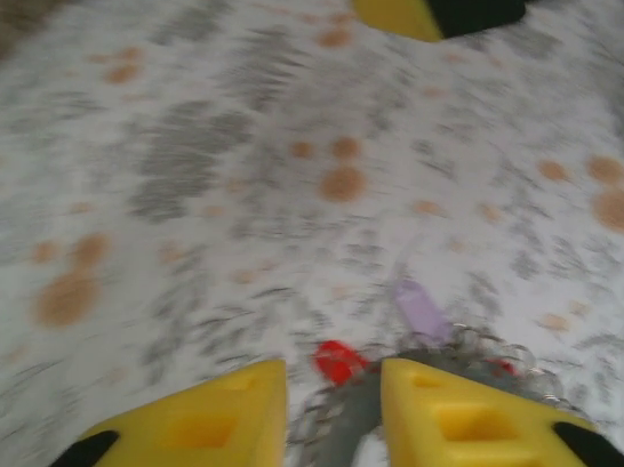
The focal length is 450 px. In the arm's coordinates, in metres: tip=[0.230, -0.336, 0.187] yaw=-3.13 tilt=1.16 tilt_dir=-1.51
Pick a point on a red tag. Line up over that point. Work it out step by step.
Red tag: at (336, 359)
Spot straight below the gripper: below the image
Offset right in the image ≈ -0.017 m
Offset up in the image ≈ 0.074 m
Image right, in the arm's axes = (cos(yaw), sin(yaw)) = (cos(-3.13), sin(-3.13)) = (-1.000, -0.012)
Image up, in the arm's axes = (-sin(yaw), cos(yaw)) = (0.012, -1.000)
Move = offset right · image right + offset up · image up = -0.017 · (-1.000, -0.012) + 0.074 · (0.012, -1.000) = (0.018, -0.074) m
Goal = tip + move = (0.230, -0.336) + (0.018, -0.074) = (0.248, -0.410) m
Distance to move = √(0.018² + (-0.074)²) = 0.076 m
Lined up before the move (within 0.02 m)? 0.076 ≥ 0.02, so no
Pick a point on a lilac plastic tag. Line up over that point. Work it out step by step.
Lilac plastic tag: at (428, 321)
Spot straight below the gripper: below the image
Offset right in the image ≈ 0.041 m
Offset up in the image ≈ 0.097 m
Image right, in the arm's axes = (cos(yaw), sin(yaw)) = (cos(-3.13), sin(-3.13)) = (-1.000, -0.012)
Image up, in the arm's axes = (-sin(yaw), cos(yaw)) = (0.012, -1.000)
Move = offset right · image right + offset up · image up = 0.041 · (-1.000, -0.012) + 0.097 · (0.012, -1.000) = (-0.040, -0.097) m
Goal = tip + move = (0.230, -0.336) + (-0.040, -0.097) = (0.190, -0.433) m
Distance to move = √((-0.040)² + (-0.097)²) = 0.105 m
Lined up before the move (within 0.02 m)? 0.105 ≥ 0.02, so no
